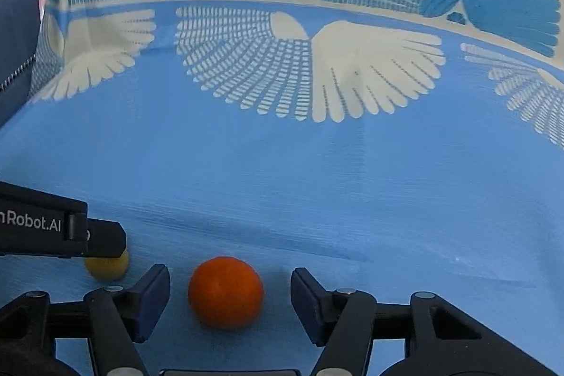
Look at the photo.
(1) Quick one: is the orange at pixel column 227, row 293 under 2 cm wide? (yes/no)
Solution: no
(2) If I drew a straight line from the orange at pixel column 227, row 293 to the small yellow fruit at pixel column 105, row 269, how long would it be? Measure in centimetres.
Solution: 7.2 cm
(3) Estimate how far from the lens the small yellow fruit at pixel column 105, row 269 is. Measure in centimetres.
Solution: 18.5 cm
